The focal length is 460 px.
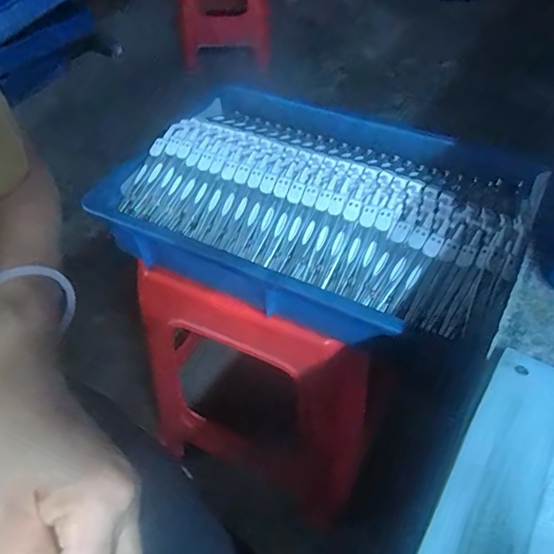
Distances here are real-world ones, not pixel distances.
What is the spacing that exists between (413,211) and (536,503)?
0.32 meters

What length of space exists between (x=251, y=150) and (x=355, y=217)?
6.04 inches

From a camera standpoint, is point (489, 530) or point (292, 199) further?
point (292, 199)

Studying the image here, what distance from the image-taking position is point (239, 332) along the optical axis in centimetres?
50.6

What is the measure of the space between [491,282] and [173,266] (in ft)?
1.01

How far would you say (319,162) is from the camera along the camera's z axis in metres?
0.50

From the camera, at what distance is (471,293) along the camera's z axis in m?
0.41

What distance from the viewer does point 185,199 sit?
0.50 metres

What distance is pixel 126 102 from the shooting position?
154.2cm

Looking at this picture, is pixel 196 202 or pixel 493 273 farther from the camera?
pixel 196 202

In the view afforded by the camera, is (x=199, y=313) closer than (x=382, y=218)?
No

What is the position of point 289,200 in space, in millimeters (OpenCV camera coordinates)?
(12, -78, 472)

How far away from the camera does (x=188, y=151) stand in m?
0.51

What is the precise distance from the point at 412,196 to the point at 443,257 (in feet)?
0.24

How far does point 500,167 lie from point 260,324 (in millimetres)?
314

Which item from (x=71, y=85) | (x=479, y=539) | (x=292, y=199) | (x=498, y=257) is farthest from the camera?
(x=71, y=85)

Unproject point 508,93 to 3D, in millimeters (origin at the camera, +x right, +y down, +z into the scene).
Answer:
(389, -308, 776)

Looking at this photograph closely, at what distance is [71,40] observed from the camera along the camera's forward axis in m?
1.59

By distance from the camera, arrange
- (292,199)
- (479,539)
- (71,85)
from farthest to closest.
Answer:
(71,85)
(292,199)
(479,539)

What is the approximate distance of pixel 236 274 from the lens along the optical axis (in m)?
0.43

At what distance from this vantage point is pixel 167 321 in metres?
0.55

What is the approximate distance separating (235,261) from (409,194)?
0.622ft

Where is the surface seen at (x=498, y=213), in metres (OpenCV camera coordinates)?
(0.221, -0.064, 0.460)
